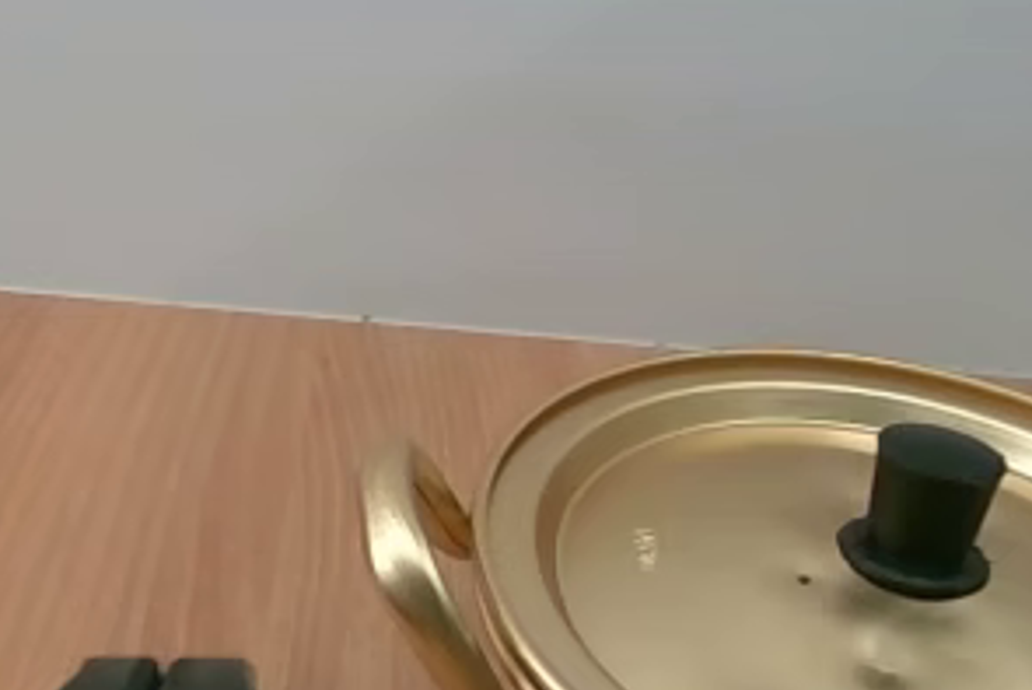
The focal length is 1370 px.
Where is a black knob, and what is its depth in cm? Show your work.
Location: (939, 474)
Endpoints: (908, 597), (935, 424)
Apparent size = √((935 - 908)² + (597 - 424)²) = 175 px
Real size ≈ 3.3 cm
Depth = focal length × real size / apparent size = 1370 × 3.3 / 175 = 25.8 cm
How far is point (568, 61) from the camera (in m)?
0.453
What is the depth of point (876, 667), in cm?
23.8
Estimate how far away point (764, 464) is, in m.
0.300
